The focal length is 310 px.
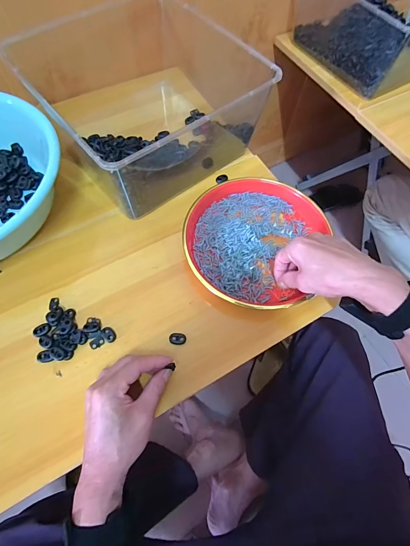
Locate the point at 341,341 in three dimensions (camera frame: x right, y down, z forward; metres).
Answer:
(0.245, 0.123, 0.561)

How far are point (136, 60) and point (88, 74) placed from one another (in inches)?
3.72

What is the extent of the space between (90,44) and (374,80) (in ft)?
1.722

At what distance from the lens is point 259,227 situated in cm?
47.8

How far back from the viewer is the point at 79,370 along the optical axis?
38.7 centimetres

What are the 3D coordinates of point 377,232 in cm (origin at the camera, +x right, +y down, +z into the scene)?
(44.9, -10.5, 81.2)

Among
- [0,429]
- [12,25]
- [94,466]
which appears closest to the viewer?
[94,466]

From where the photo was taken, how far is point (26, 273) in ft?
1.461

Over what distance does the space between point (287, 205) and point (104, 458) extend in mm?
420

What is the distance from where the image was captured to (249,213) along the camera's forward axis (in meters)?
0.498

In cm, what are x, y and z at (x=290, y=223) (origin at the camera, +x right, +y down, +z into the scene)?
(13.6, -7.8, 49.7)

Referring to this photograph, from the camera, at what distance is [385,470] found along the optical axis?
0.446 metres

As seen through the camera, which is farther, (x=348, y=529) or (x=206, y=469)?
(x=206, y=469)

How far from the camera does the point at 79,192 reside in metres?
0.503

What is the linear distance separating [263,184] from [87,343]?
361 millimetres

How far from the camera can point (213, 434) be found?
0.667 metres

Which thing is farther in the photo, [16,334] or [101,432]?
[16,334]

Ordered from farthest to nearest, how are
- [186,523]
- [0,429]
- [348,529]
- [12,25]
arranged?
[186,523], [12,25], [348,529], [0,429]

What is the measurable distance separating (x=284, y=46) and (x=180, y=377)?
28.66 inches

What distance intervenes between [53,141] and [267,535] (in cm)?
58.5

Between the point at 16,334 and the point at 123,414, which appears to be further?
the point at 16,334

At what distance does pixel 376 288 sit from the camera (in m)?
0.321

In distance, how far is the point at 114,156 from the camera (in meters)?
0.464
